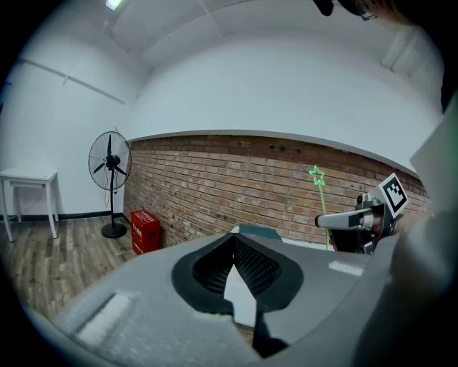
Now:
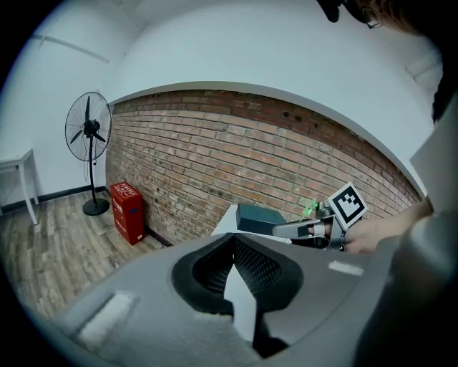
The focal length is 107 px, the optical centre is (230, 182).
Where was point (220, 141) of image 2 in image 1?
[222, 175]
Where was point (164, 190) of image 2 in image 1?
[178, 217]
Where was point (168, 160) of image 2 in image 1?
[182, 191]
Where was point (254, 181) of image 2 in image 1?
[252, 205]
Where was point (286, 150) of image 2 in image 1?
[275, 177]
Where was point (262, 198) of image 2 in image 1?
[261, 219]
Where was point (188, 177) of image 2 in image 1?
[198, 205]
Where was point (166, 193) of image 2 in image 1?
[180, 219]
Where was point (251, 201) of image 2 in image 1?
[251, 222]
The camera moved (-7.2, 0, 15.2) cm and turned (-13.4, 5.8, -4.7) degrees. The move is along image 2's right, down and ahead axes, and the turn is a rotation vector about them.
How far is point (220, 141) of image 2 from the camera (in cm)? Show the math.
Same point in image 1: (222, 175)
Lens distortion: small
With the camera's turn undone = (222, 175) rotated by (13.4, -5.8, 4.7) degrees = (212, 148)
Disparity in x = 212 - 220 = -8 px, too small to triangulate
Depth: about 65.3 cm
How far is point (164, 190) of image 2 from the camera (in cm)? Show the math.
Same point in image 1: (178, 217)
Lens distortion: too large to triangulate
Depth: about 82.7 cm
